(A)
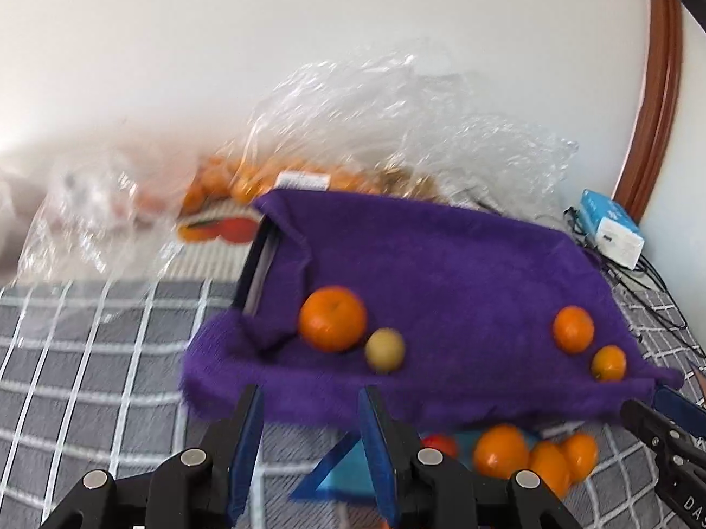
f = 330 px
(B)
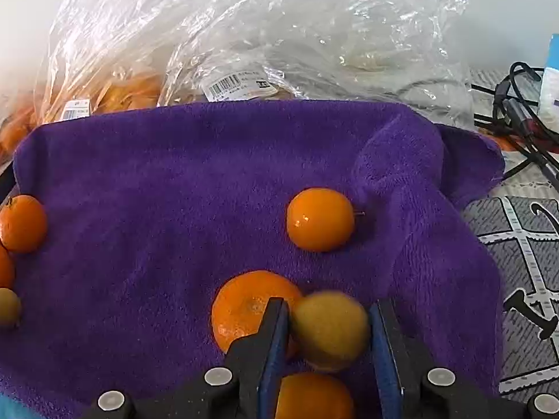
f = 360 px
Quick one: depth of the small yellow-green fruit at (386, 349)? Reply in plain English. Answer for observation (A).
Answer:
Looks like 189 mm.
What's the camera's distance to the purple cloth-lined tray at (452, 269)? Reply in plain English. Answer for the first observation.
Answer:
I'd estimate 275 mm.
